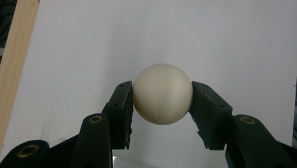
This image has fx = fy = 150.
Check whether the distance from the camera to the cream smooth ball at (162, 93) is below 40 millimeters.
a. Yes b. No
b
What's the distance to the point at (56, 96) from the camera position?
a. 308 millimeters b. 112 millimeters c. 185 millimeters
a
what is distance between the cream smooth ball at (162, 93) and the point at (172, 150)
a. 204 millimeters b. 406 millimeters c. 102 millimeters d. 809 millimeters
a
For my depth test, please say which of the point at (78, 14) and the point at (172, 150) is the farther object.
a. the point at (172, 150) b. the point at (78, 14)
b
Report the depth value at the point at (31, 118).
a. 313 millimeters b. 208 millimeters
a
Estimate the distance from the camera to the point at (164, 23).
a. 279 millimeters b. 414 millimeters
a
